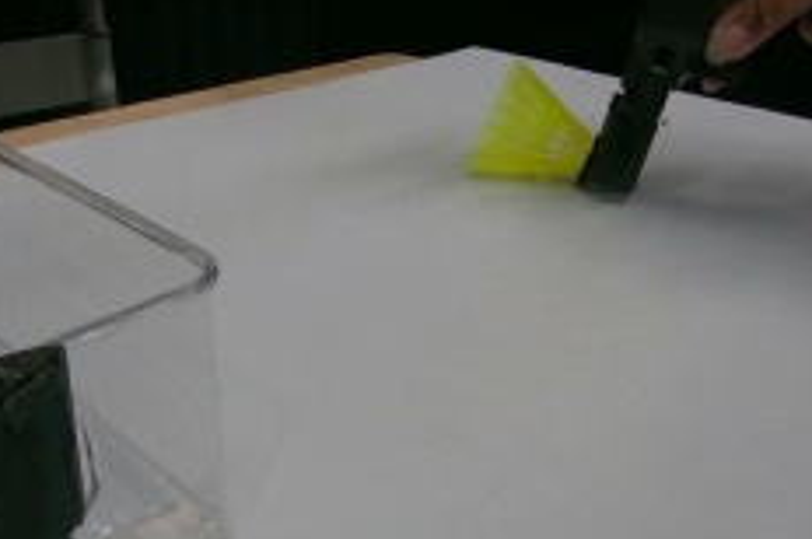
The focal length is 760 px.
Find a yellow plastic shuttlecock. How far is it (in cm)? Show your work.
Position in the image: (533, 148)
Edges: (492, 115), (584, 156)
Apparent size = √((584 - 492)² + (156 - 115)²) = 101 px
True size ≈ 5.6 cm
Distance = focal length · true size / apparent size = 760 · 5.6 / 101 = 42.1 cm
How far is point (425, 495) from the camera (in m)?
0.214
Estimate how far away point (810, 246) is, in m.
0.372
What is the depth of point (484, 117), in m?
0.523
